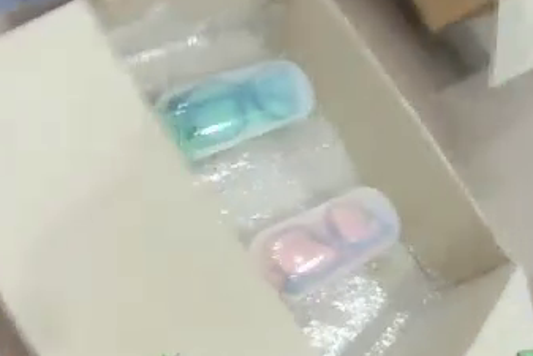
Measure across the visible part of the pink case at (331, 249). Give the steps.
Physical span: about 6.5 cm
Edge pixels: (313, 208), (343, 276)
Span in pixels = sqrt((343 - 313)^2 + (276 - 208)^2) = 74 px
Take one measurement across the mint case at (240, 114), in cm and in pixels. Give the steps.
Physical span: about 6.3 cm
Edge pixels: (224, 72), (250, 139)
Span in pixels = sqrt((250 - 224)^2 + (139 - 72)^2) = 72 px
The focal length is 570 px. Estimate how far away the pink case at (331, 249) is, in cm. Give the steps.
Distance from the camera = focal length * physical span / span in pixels = 570 * 6.5 / 74 = 50.1 cm
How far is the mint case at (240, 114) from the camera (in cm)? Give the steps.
Distance from the camera = focal length * physical span / span in pixels = 570 * 6.3 / 72 = 49.9 cm
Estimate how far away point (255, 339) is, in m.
0.313
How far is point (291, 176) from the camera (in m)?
0.509
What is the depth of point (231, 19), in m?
0.534
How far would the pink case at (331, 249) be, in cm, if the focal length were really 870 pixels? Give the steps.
Distance from the camera = focal length * physical span / span in pixels = 870 * 6.5 / 74 = 76.4 cm
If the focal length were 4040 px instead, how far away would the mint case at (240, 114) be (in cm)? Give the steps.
Distance from the camera = focal length * physical span / span in pixels = 4040 * 6.3 / 72 = 353.5 cm
